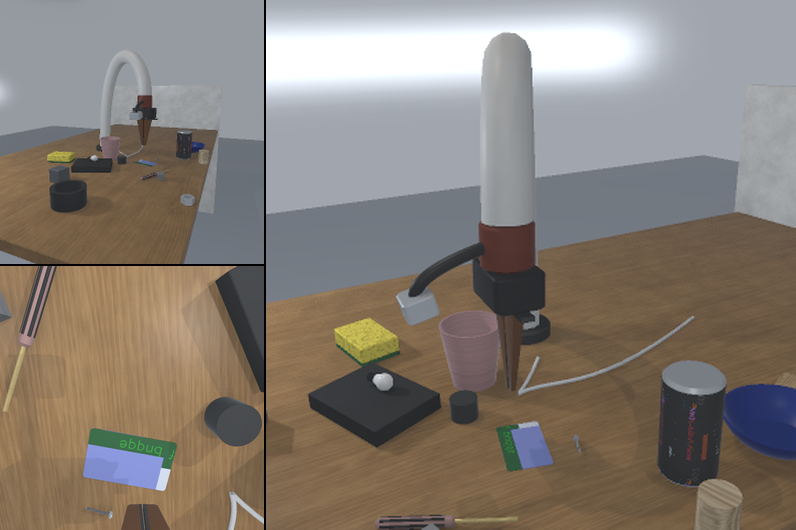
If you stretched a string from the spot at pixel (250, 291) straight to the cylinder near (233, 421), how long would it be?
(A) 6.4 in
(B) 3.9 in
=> B
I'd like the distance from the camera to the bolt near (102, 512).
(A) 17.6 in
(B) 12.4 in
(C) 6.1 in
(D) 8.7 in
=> D
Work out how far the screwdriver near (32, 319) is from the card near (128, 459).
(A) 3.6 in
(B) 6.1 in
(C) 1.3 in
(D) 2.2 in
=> B
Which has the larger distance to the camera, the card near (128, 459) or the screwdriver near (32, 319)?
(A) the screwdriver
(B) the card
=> B
